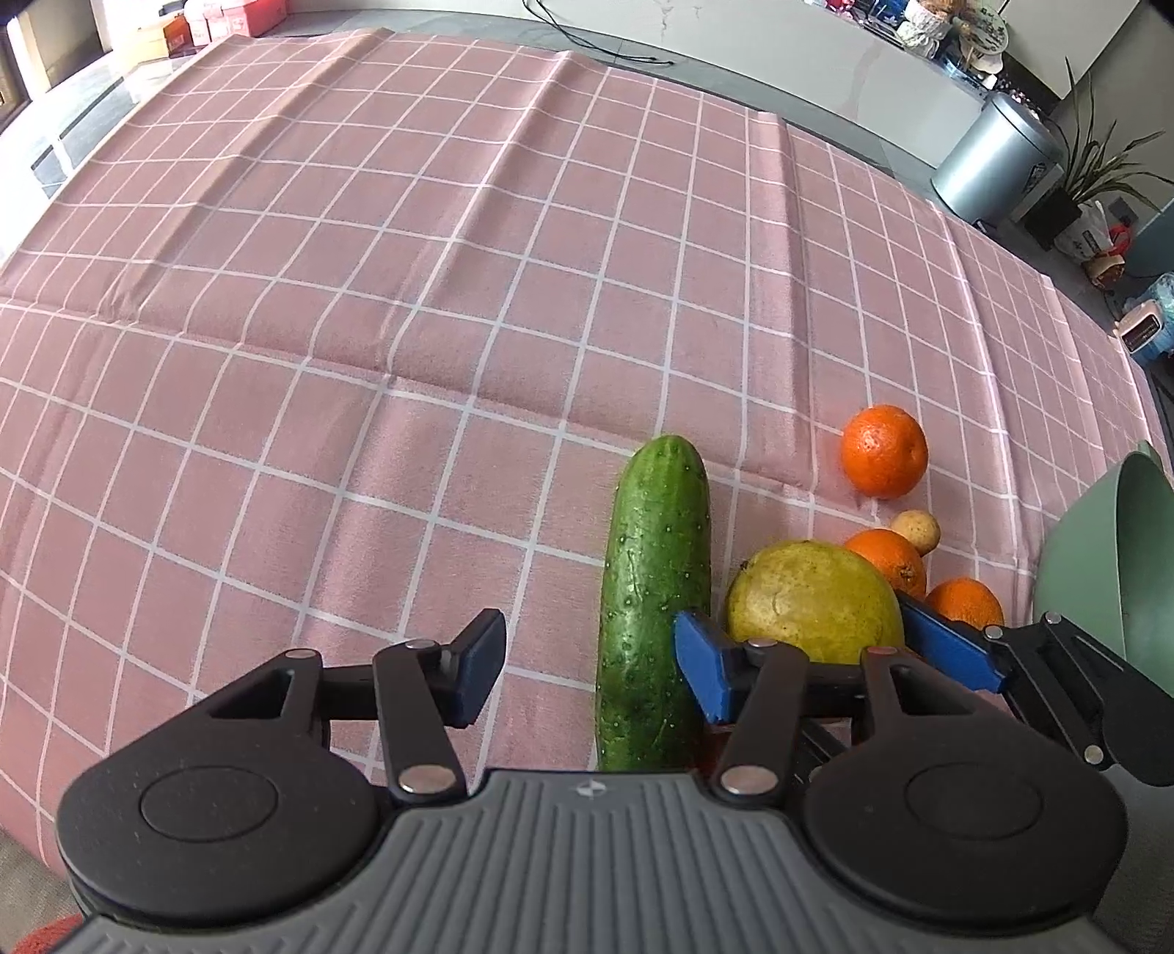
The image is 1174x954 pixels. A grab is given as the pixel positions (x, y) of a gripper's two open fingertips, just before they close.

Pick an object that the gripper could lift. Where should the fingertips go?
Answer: [[867, 399], [897, 533]]

